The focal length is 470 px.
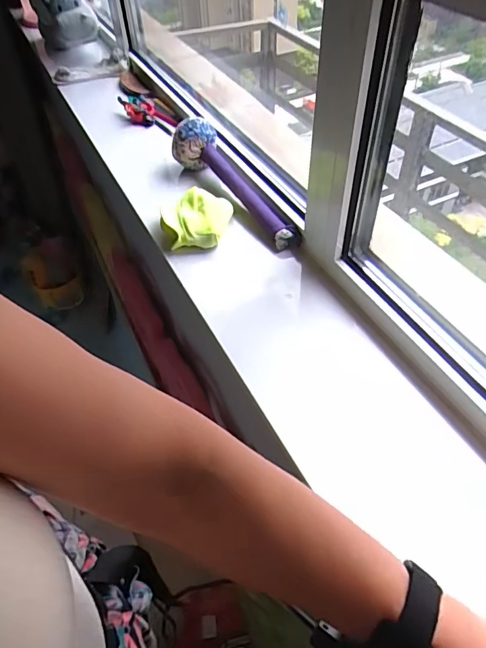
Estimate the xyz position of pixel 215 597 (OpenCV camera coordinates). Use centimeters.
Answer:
(-7.1, 71.2, 122.6)

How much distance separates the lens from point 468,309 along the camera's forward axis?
0.810 meters

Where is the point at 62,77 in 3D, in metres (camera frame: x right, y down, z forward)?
(-0.414, -0.564, 1.081)

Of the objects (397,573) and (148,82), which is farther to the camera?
(148,82)

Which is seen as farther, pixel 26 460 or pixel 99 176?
pixel 99 176

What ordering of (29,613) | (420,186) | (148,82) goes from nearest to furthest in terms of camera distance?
(29,613) < (148,82) < (420,186)

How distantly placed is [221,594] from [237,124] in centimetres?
113.7

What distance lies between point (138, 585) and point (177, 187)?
0.630 m

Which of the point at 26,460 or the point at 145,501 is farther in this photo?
the point at 145,501

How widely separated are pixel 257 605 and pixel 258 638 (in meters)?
0.073

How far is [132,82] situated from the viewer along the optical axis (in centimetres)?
105.2

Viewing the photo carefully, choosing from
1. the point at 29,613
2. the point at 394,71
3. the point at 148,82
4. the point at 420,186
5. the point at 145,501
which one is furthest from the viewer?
the point at 420,186

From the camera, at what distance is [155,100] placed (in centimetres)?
97.6

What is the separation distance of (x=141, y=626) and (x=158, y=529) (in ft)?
0.610

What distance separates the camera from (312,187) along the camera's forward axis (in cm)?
66.4

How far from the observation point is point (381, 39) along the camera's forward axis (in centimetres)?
43.9

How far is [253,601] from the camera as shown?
4.019 feet

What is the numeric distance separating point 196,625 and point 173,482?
1.136m

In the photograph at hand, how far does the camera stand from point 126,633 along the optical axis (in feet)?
1.261

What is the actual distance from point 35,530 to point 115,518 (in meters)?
0.073

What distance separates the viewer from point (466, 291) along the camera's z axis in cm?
80.0

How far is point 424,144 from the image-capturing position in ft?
4.660

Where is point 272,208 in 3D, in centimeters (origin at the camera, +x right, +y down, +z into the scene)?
(4.4, -17.4, 71.2)
